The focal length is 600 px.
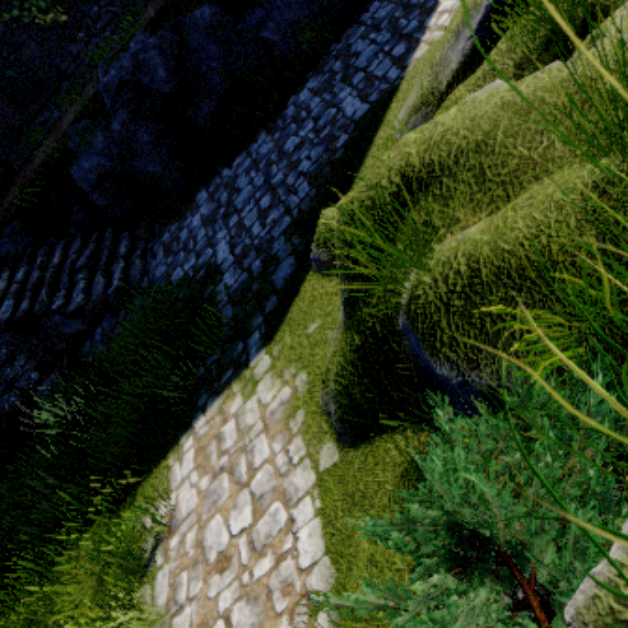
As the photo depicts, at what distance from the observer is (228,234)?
30.2 feet

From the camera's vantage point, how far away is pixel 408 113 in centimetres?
673

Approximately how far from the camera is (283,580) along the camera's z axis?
164 inches

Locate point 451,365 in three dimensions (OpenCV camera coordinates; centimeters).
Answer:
(82, 31, 347)

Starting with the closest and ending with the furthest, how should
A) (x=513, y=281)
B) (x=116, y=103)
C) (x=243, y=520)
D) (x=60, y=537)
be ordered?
(x=513, y=281) → (x=243, y=520) → (x=60, y=537) → (x=116, y=103)

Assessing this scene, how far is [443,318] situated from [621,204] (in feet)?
3.72

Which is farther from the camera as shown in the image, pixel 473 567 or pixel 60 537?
pixel 60 537

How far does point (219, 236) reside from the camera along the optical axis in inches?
372

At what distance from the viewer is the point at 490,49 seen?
19.8 ft

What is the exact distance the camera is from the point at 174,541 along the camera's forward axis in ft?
18.4

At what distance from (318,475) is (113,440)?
4.13 meters

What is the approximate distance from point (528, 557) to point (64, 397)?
388 inches

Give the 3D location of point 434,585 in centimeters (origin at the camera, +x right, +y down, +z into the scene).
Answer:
(53, 119, 250)

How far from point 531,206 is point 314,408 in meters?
2.53

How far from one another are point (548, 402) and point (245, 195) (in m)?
7.44

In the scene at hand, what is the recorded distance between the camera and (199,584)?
492 cm

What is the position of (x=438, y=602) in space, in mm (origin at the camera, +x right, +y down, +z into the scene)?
(511, 1181, 2331)

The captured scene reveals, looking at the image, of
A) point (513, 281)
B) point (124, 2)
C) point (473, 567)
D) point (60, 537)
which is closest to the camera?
point (473, 567)

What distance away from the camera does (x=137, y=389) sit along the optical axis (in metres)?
8.14

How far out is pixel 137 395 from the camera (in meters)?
8.46

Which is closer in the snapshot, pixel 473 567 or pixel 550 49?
pixel 473 567

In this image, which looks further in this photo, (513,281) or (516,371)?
(513,281)

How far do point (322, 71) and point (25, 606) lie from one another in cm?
870
